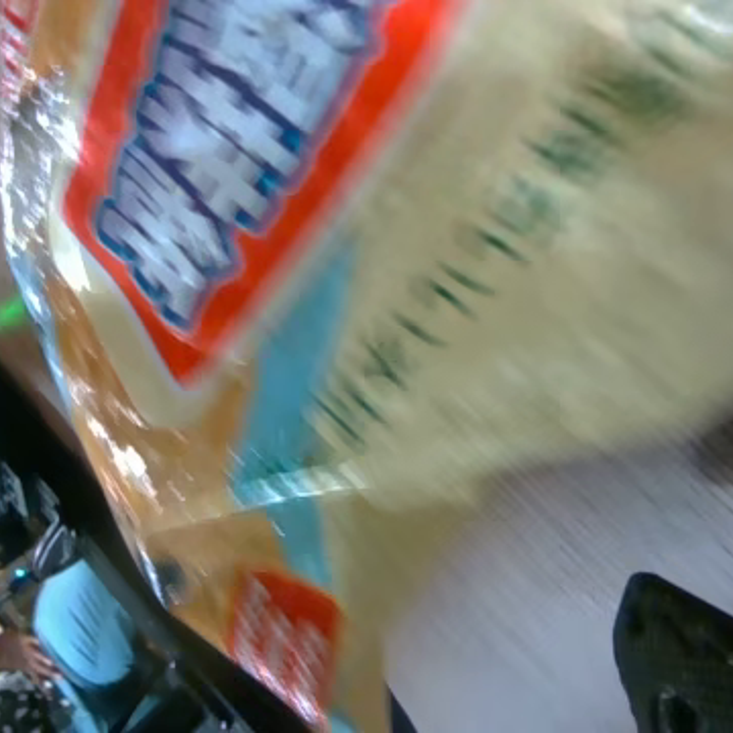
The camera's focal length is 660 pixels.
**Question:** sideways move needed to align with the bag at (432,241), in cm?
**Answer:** right by 1.5 cm

